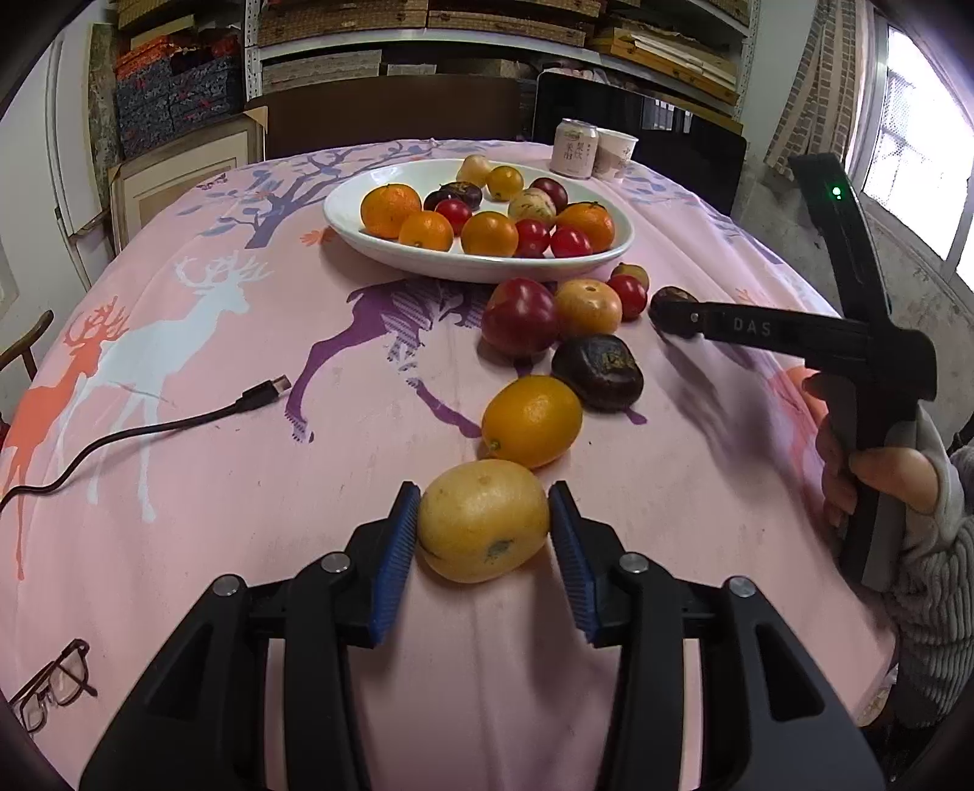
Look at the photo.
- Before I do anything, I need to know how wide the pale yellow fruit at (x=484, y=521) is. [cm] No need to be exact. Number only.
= 4
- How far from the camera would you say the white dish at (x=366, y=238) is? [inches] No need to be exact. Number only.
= 8
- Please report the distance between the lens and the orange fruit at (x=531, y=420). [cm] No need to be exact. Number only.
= 14
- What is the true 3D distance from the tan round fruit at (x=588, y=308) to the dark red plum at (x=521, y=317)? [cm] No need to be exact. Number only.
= 4
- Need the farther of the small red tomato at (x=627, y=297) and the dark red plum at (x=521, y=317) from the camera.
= small red tomato
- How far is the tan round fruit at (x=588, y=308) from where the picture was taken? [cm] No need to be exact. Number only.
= 20
